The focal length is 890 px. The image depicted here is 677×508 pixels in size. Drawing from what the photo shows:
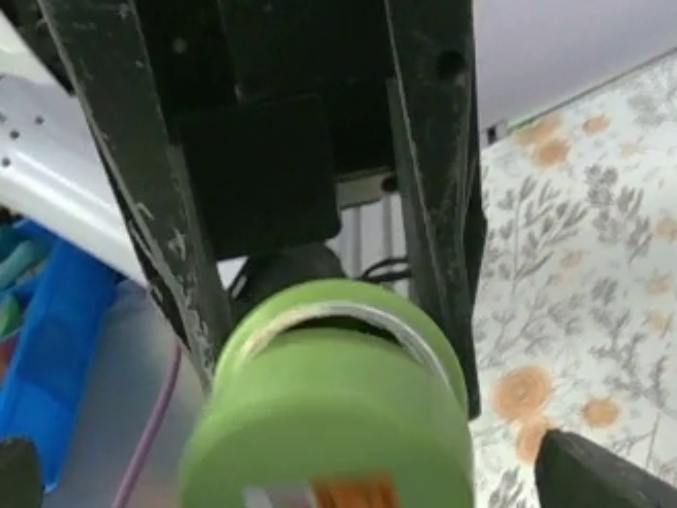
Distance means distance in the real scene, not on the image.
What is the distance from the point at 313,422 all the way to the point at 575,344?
1.492ft

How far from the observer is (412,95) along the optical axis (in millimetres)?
212

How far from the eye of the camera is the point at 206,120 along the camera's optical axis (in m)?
0.238

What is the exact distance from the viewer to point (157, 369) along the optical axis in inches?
31.32

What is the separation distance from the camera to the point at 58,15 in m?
0.202

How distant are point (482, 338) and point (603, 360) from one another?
0.303 ft

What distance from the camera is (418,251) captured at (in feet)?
0.695

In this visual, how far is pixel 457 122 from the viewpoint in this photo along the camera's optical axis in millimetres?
213

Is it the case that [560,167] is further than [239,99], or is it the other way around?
[560,167]

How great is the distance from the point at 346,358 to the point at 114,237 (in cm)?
40.2

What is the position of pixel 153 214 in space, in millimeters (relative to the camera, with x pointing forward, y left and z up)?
(209, 44, 9)

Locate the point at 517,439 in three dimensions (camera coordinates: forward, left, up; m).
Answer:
(0.537, -0.108, -0.113)

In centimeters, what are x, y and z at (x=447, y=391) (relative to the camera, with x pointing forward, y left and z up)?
(14.8, -1.8, -2.3)

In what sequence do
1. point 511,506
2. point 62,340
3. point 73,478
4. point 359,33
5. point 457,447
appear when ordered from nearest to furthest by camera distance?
point 457,447
point 359,33
point 511,506
point 73,478
point 62,340

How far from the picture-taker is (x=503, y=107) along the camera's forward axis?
81.1cm

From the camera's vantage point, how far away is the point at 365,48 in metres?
0.231

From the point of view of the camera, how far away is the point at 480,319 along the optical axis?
0.621 metres

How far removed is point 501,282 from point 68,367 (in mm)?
426

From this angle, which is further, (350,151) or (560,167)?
(560,167)

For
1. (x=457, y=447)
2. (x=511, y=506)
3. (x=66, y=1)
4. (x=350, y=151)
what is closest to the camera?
(x=457, y=447)

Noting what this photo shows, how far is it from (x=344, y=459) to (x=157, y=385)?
0.669 meters

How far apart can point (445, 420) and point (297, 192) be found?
0.122m

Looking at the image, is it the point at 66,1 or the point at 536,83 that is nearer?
the point at 66,1
